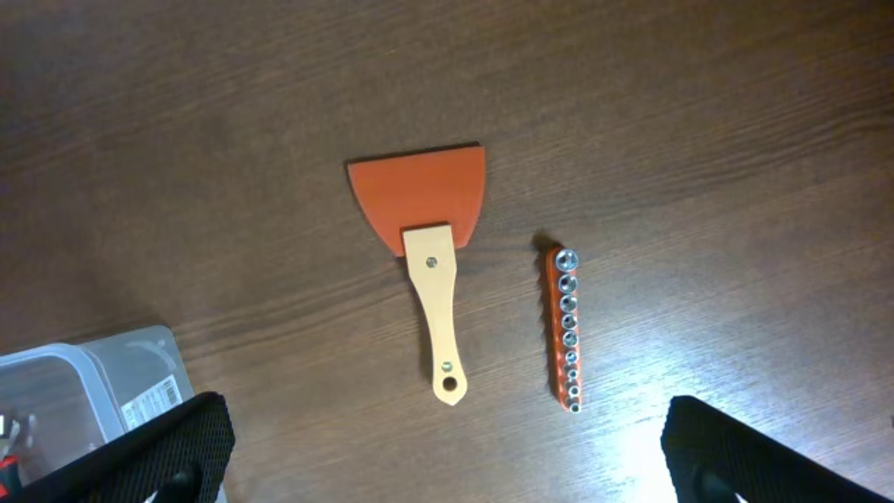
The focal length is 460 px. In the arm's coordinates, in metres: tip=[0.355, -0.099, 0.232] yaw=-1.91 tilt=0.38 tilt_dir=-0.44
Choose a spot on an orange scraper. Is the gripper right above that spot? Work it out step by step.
Orange scraper: pixel (421, 189)
Going straight down, the gripper lands at: (432, 284)
Offset right in the image ≈ -0.008 m
Offset up in the image ≈ 0.068 m
Image right, in the arm's axes = (cos(yaw), sin(yaw)) = (cos(-1.91), sin(-1.91)) = (-0.333, -0.943)
Image up, in the arm's axes = (-sin(yaw), cos(yaw)) = (0.943, -0.333)
Move = offset right × image right + offset up × image up = -0.008 × (-0.333, -0.943) + 0.068 × (0.943, -0.333) = (0.067, -0.015) m
Target = tip + move = (0.355, -0.099) + (0.067, -0.015) = (0.422, -0.114) m
Distance to move = √(0.067² + (-0.015)²) = 0.069 m
Lined up (within 0.02 m)? 0.069 ≥ 0.02, so no
